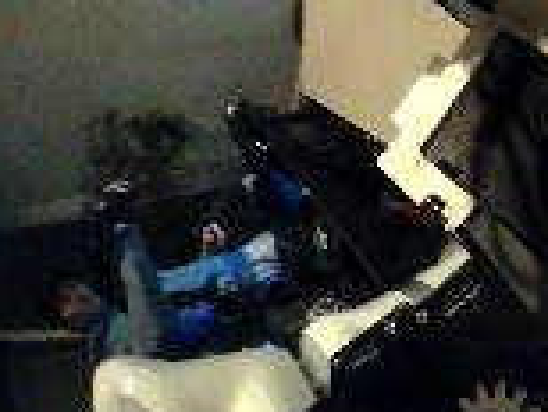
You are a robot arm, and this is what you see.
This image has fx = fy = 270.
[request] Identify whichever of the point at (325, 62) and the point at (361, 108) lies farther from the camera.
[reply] point at (325, 62)
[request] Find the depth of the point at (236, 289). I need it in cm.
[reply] 81.2
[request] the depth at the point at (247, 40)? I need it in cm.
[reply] 163.2
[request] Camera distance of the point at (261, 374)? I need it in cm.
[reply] 28.0
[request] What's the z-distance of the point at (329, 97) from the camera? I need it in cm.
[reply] 65.3
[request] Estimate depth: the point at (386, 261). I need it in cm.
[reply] 48.5
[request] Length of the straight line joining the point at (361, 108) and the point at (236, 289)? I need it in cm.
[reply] 61.0
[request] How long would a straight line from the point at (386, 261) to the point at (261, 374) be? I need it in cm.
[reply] 31.1
